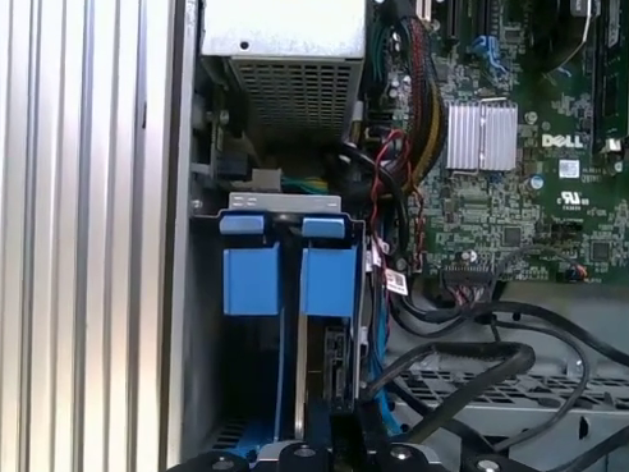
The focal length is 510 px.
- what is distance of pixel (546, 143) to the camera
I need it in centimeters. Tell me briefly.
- The depth is 33.8 cm.
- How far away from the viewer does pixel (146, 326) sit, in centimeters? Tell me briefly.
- Roughly 35.0 cm.
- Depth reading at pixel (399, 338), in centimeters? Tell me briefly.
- Its depth is about 34.3 cm.
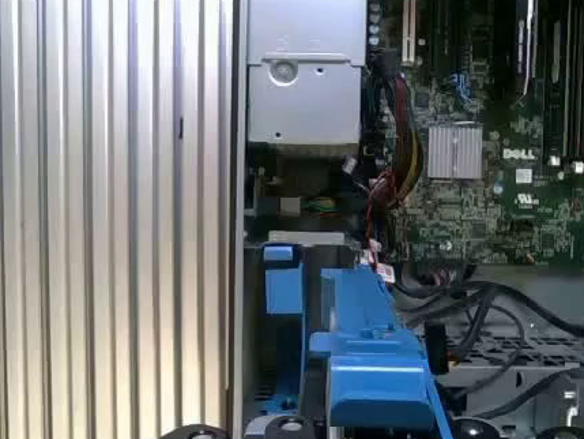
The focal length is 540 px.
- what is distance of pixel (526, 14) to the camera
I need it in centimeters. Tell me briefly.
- The depth is 36.4 cm.
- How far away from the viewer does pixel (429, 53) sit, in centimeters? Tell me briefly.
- Roughly 43.3 cm.
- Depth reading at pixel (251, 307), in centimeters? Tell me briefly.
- Its depth is about 37.1 cm.
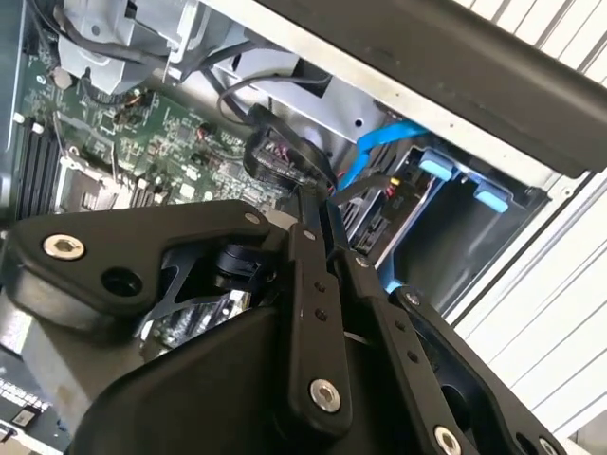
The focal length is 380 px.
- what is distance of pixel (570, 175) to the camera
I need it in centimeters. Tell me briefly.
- The depth is 16.6 cm.
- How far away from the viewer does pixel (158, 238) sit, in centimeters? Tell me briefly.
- Roughly 8.4 cm.
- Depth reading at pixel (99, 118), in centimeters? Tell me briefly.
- Its depth is about 36.6 cm.
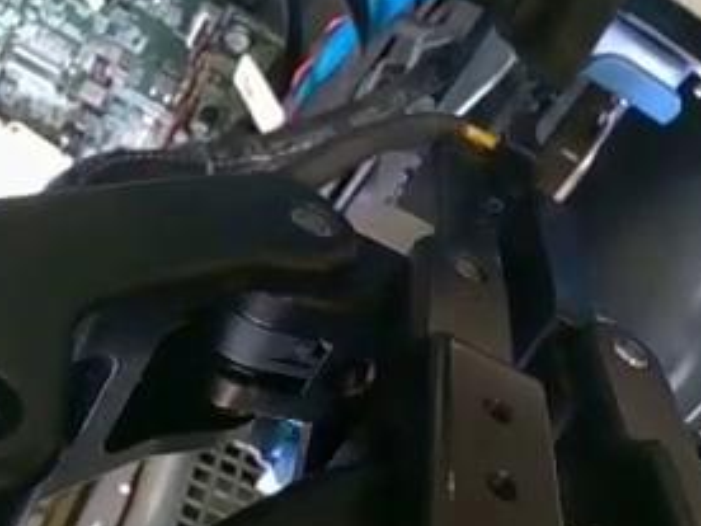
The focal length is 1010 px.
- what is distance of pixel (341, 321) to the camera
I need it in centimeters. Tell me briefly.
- The depth is 11.4 cm.
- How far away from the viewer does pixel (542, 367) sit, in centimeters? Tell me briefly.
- Roughly 12.6 cm.
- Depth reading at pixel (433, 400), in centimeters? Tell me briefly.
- Its depth is about 9.2 cm.
